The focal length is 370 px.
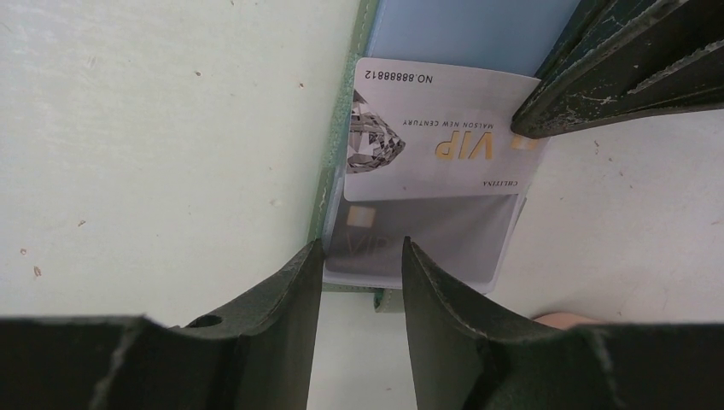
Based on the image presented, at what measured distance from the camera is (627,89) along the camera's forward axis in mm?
119

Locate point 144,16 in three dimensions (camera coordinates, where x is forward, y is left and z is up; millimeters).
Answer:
(106, 64, 55)

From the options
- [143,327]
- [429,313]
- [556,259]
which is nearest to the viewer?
[143,327]

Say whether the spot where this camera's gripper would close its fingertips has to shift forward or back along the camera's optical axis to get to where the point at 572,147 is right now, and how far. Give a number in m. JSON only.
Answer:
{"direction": "forward", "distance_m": 0.030}

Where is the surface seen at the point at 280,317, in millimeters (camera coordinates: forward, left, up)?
(74, 17, -23)

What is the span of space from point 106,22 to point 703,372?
0.465 ft

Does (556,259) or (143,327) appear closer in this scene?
(143,327)

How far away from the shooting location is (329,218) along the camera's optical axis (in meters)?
0.148

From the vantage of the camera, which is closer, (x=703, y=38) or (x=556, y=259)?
(x=703, y=38)

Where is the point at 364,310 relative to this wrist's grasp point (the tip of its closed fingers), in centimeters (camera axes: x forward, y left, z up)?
(3.8, -0.1, -3.7)

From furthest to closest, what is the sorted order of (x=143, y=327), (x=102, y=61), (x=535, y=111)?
(x=535, y=111) > (x=102, y=61) > (x=143, y=327)

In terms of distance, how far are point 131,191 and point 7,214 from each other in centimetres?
3.7

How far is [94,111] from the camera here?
0.369 ft

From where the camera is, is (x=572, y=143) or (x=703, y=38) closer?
(x=703, y=38)

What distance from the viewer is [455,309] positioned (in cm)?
8.0

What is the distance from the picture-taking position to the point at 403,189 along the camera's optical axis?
5.97 inches

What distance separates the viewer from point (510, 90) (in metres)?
0.139

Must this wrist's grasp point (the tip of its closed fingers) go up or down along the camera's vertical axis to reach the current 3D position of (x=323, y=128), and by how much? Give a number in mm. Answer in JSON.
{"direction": "up", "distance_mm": 45}

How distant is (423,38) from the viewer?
12.3 centimetres

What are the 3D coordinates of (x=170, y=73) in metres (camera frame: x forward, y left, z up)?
(0.114, 0.061, 0.041)

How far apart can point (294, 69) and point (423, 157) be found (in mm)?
59

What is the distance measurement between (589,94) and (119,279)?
0.601ft

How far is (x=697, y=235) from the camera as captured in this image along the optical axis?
9.90 inches

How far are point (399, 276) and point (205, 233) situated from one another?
3.34 inches

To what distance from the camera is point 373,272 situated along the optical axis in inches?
6.41

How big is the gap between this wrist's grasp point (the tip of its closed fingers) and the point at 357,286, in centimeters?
2.3

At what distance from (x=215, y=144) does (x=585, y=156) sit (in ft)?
0.569
